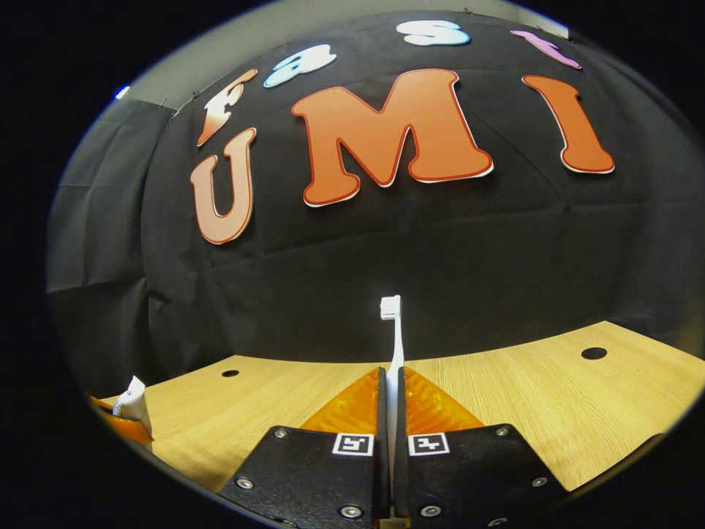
Question: What's the z-distance of the point at (385, 327) from the camera?
Answer: 53.9 cm.

Question: Given the point at (232, 330) and the point at (396, 152), return the one closer to the camera.
Answer: The point at (396, 152).

Question: Is the point at (324, 188) less than 94 cm away from where the picture was taken?
Answer: Yep.

Question: Is it the point at (563, 208) or the point at (233, 216) that's farther from the camera?
Answer: The point at (233, 216).

Question: How far into the scene is the point at (308, 309), counting from the camera?
Answer: 58.1 cm.

